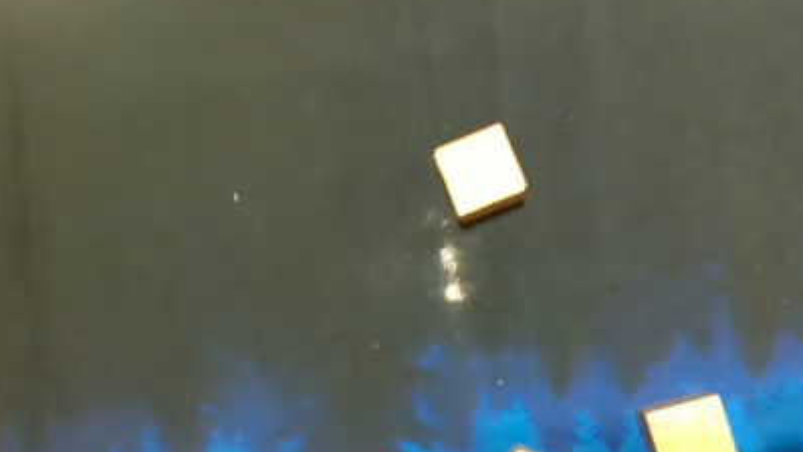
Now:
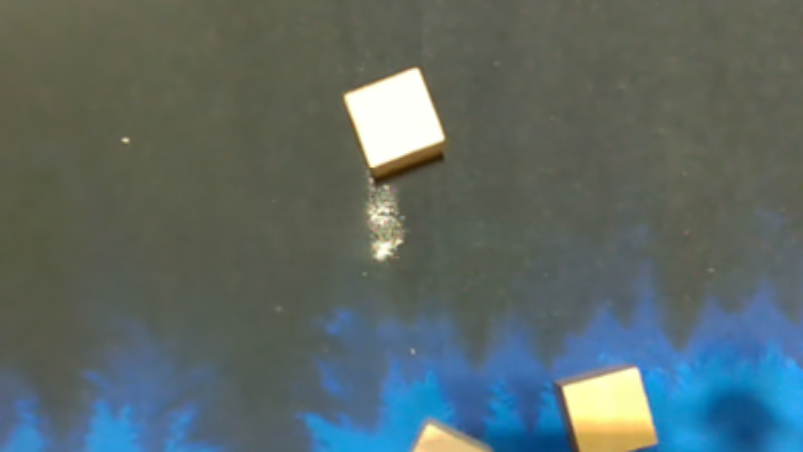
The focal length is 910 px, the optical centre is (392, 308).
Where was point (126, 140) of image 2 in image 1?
[235, 197]
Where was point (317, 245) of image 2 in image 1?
[410, 286]
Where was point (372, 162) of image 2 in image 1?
[460, 210]
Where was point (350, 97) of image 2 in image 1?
[438, 152]
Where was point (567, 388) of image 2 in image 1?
[650, 415]
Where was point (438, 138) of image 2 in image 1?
[521, 187]
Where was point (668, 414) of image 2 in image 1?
[750, 439]
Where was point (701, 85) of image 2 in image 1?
[766, 131]
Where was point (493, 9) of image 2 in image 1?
[568, 67]
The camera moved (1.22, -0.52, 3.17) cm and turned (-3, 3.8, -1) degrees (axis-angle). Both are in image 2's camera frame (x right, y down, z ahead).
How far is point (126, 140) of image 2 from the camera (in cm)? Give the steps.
Same point in image 1: (235, 197)
Lens distortion: small
Without the rotation = (235, 197) rotated by (3, -3.8, 1) degrees = (173, 143)
Parallax in x = 173 - 126 = 47 px
Pixels from centre = 173 - 392 = -219 px
Depth = (focal length · move right - pixels from centre · move ahead) / parallax = (910 · 1.22 - (-219) · 3.17) / 47 = (1110.2 - (-694.23)) / 47 = 1804.43 / 47 = 38.4 cm
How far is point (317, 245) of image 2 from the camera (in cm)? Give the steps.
Same point in image 1: (410, 286)
Lens distortion: small
Without the rotation = (410, 286) rotated by (3, -3.8, 1) degrees = (350, 238)
Parallax in x = 350 - 317 = 33 px
Pixels from centre = 350 - 392 = -42 px
Depth = (focal length · move right - pixels from centre · move ahead) / parallax = (910 · 1.22 - (-42) · 3.17) / 33 = (1110.2 - (-133.14)) / 33 = 1243.34 / 33 = 37.7 cm
